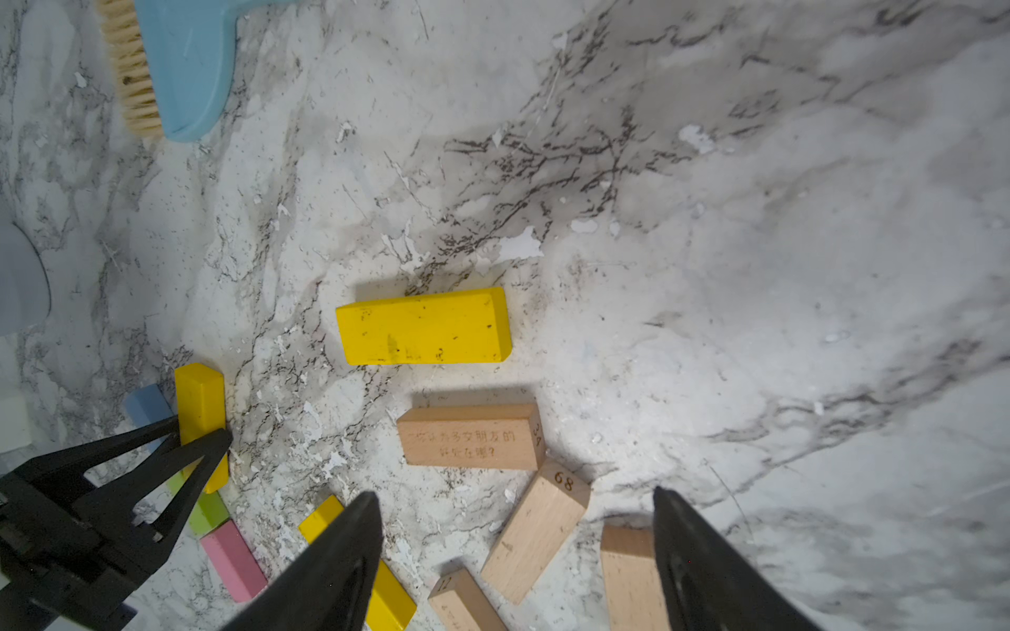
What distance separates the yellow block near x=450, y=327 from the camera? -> ~16.1cm
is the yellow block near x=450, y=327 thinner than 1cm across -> no
